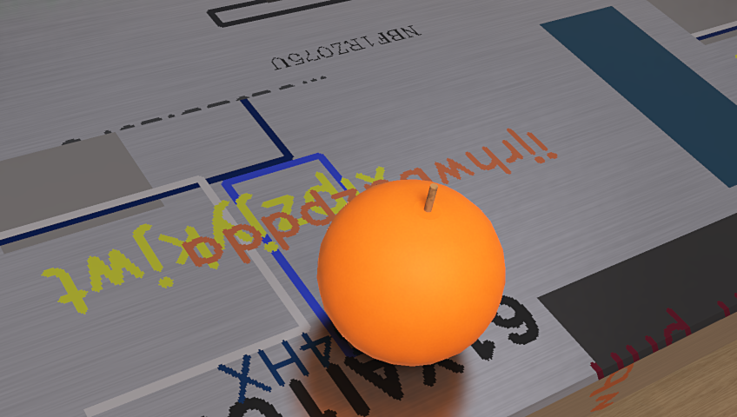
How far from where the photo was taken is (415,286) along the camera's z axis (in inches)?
12.23

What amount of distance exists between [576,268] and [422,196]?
0.098m

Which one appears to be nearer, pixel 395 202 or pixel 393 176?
pixel 395 202

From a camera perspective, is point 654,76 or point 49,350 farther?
point 654,76

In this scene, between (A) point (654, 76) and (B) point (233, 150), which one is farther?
(A) point (654, 76)

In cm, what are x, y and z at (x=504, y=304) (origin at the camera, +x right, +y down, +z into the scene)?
(5.0, 3.5, 37.7)

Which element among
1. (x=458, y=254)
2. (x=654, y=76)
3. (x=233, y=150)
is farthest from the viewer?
(x=654, y=76)

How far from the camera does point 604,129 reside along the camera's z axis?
466 mm

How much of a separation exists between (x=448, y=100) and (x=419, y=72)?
0.074 ft

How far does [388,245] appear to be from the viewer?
314mm

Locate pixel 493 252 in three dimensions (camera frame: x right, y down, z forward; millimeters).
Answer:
(40, 14, 326)

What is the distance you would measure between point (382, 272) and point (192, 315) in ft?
0.252

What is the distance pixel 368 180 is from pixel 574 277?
0.297 ft

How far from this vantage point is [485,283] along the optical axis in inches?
12.60

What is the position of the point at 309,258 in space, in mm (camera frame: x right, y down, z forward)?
(-22, 18, 378)

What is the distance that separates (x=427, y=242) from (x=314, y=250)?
7.8 cm

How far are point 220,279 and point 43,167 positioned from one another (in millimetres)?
87

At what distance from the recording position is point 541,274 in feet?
1.284

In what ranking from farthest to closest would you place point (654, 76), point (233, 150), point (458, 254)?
point (654, 76) > point (233, 150) > point (458, 254)

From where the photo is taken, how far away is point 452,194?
333 millimetres

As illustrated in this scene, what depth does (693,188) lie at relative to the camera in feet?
1.457

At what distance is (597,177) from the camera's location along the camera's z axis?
439mm

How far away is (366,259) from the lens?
0.315 metres
